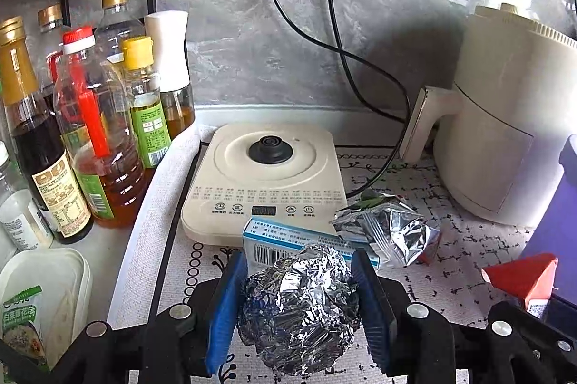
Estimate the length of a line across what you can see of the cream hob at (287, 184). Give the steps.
True size ≈ 17.2 cm
Edges: (191, 184), (343, 184)
Size in the image = 343 − 191 = 152 px
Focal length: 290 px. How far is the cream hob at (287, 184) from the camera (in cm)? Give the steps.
Depth = focal length × true size ÷ size in the image = 290 × 17.2 ÷ 152 = 32.8 cm
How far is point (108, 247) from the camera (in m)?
0.27
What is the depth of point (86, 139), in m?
0.22
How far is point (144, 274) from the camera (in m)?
0.24
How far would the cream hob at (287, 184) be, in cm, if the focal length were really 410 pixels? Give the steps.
Depth = focal length × true size ÷ size in the image = 410 × 17.2 ÷ 152 = 46.4 cm
